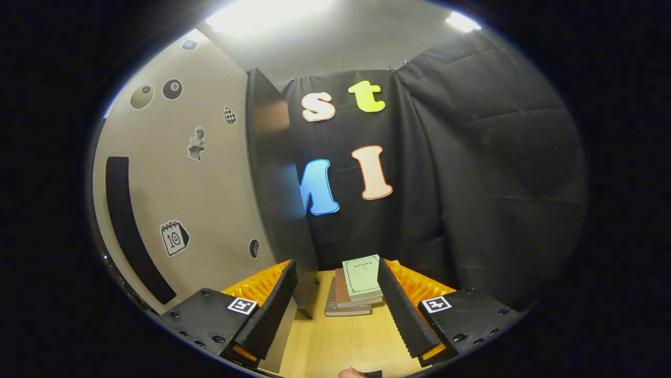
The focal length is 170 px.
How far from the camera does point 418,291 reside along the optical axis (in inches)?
3.09

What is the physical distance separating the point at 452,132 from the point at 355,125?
51.7cm

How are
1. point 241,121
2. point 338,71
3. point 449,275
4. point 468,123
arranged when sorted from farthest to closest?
point 338,71 > point 449,275 > point 468,123 > point 241,121

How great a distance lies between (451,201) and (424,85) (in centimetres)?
72.0

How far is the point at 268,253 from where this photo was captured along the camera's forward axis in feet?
1.114

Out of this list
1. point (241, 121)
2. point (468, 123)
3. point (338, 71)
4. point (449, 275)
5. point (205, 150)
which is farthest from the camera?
point (338, 71)

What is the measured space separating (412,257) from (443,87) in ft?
3.529

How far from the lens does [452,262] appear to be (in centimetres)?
61.2

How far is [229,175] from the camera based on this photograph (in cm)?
26.5

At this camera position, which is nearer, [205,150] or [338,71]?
[205,150]

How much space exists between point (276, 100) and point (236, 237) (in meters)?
0.552

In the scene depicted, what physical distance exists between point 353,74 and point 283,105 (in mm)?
651

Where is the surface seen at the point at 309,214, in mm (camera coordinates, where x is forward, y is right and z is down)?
(862, -144, 131)

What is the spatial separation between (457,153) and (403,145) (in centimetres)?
32.6

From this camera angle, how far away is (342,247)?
87.7 cm

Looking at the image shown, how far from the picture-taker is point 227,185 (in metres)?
0.255

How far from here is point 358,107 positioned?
0.858 metres

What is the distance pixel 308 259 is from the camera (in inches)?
23.48

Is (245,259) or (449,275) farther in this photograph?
(449,275)

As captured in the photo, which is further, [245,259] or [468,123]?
[468,123]

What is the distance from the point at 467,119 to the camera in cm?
47.1

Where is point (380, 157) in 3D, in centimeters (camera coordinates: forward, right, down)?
(86.1, 23.8, -21.6)

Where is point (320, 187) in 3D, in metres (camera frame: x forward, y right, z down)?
(0.845, -0.081, -0.031)
